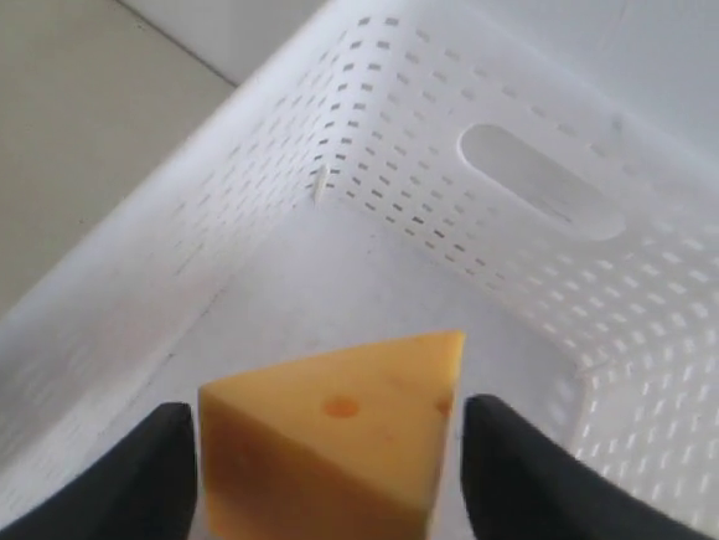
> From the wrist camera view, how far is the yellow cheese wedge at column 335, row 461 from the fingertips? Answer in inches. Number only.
0.9
